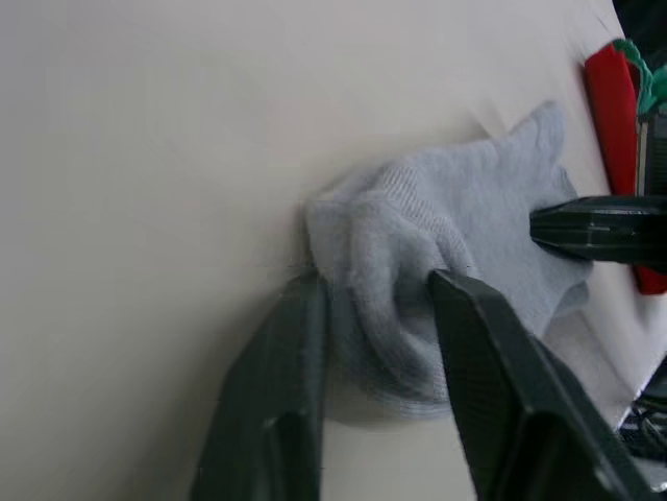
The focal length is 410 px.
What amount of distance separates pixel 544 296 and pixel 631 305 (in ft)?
0.603

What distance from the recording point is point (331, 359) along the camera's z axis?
0.091 meters

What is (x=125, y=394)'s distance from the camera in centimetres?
7.3

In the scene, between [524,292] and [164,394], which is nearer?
[164,394]

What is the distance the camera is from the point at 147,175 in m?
0.083

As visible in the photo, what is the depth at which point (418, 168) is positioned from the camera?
0.363 feet

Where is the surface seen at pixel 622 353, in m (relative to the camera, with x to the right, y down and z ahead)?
(0.189, 0.067, 0.262)

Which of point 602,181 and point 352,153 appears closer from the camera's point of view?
point 352,153

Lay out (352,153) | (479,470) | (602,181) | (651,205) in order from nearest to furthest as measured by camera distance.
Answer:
(479,470)
(352,153)
(651,205)
(602,181)

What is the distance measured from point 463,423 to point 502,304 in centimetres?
2.4

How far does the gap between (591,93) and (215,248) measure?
0.418 m

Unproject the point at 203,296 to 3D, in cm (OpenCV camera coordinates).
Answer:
(-2.7, 1.0, 8.5)

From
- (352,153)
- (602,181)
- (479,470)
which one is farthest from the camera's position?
(602,181)

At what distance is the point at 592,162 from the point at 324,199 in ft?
1.072

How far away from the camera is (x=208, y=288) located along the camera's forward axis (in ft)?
0.283

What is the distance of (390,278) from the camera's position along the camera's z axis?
9.2 cm

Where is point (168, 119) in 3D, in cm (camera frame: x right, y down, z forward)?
(-3.5, -2.8, 8.8)

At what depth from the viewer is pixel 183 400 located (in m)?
0.078

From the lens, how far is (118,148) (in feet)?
0.262

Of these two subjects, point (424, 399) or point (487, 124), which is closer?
point (424, 399)

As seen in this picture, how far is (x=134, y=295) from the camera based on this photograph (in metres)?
0.077

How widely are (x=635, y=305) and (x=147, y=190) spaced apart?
362mm
